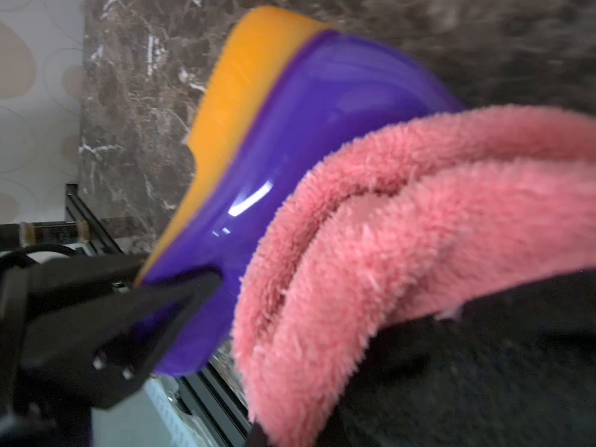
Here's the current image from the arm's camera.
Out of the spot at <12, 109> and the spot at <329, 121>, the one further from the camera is the spot at <12, 109>.
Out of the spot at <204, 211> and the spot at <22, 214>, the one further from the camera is the spot at <22, 214>.
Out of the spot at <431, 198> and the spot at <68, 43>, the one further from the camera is the spot at <68, 43>.
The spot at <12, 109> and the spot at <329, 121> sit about 57.9 centimetres from each other.
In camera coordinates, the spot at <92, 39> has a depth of 36.3 centimetres.
